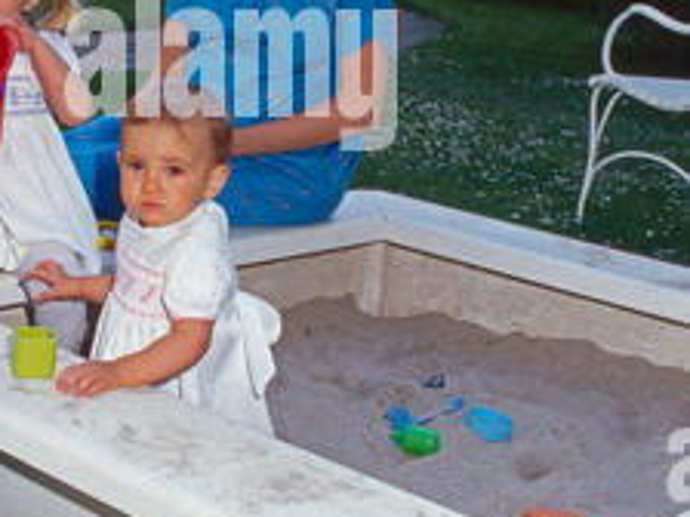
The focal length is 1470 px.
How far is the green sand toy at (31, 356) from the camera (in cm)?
279.9
